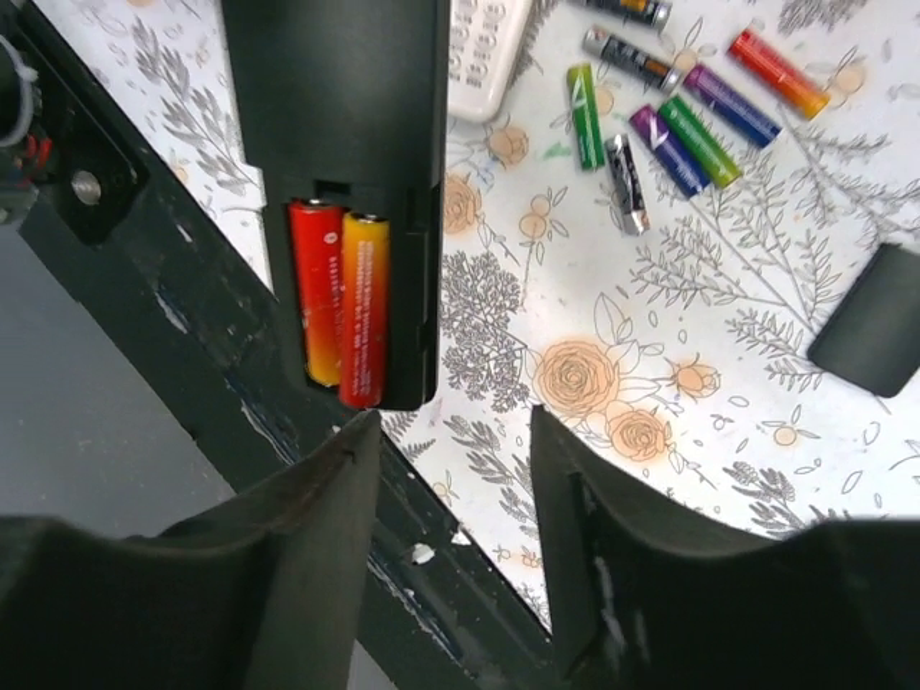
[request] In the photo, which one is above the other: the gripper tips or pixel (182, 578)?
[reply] the gripper tips
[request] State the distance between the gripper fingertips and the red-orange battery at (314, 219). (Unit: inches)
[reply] 2.6 inches
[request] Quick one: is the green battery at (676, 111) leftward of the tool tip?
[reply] no
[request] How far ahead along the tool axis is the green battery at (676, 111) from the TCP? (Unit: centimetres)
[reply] 14.1 centimetres
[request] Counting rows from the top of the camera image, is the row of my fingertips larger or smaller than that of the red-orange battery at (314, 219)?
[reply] larger
